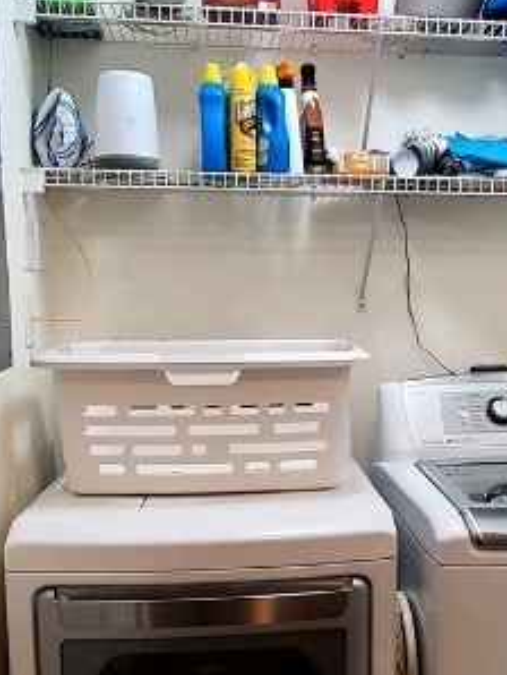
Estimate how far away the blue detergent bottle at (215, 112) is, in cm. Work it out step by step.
Edge pixels: (213, 62), (212, 176)
Physical size ≈ 24.6 cm
Apparent size = √((213 - 212)² + (176 - 62)²) = 114 px
Focal length ≈ 900 px
Distance from the camera = focal length × physical size / apparent size = 900 × 24.6 / 114 = 194.2 cm
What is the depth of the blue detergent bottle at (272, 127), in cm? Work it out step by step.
Edge pixels: (270, 65), (272, 174)
Physical size ≈ 23.9 cm
Apparent size = √((272 - 270)² + (174 - 65)²) = 109 px
Distance from the camera = focal length × physical size / apparent size = 900 × 23.9 / 109 = 197.3 cm
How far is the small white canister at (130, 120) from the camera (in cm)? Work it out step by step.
Edge pixels: (126, 69), (126, 168)
Physical size ≈ 21.1 cm
Apparent size = 168 - 69 = 99 px
Distance from the camera = focal length × physical size / apparent size = 900 × 21.1 / 99 = 191.8 cm
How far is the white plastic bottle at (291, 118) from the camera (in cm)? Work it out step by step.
Edge pixels: (284, 60), (296, 175)
Physical size ≈ 25.9 cm
Apparent size = √((296 - 284)² + (175 - 60)²) = 116 px
Distance from the camera = focal length × physical size / apparent size = 900 × 25.9 / 116 = 200.9 cm
